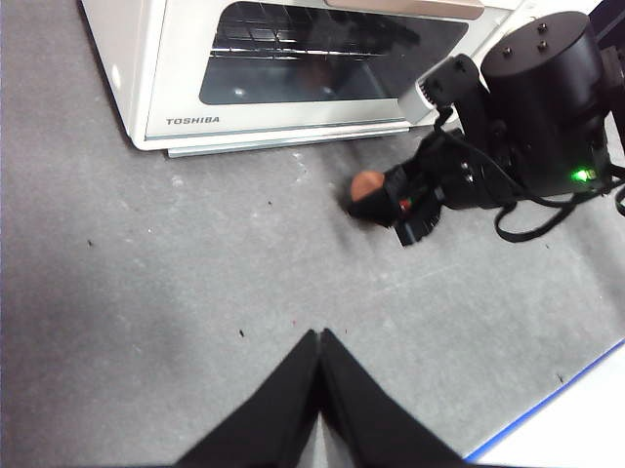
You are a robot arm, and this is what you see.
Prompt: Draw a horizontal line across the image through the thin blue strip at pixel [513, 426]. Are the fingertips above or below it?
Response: Above.

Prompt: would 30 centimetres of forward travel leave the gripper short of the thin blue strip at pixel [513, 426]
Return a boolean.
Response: False

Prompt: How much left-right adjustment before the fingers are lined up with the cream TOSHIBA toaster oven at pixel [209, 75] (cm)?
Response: 7.4 centimetres to the left.

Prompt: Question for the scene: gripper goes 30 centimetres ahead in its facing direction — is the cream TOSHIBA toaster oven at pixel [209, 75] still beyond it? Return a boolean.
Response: False

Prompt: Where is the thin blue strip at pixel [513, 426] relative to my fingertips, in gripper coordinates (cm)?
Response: 16.7 centimetres to the right, 22.1 centimetres down and 20.0 centimetres forward.

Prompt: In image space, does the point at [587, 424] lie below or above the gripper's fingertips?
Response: Below.

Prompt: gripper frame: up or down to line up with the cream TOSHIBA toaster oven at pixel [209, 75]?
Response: Up.

